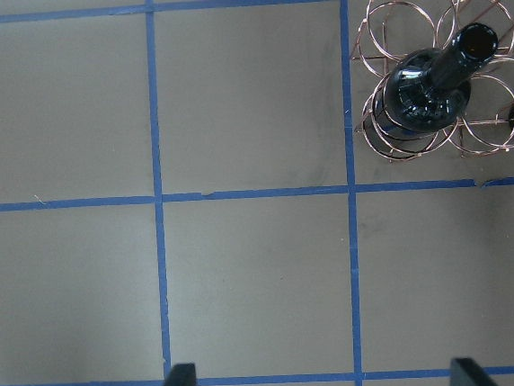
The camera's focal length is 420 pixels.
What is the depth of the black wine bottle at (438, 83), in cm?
35.8
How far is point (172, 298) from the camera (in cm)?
53.3
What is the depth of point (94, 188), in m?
0.529
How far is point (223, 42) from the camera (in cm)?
51.8
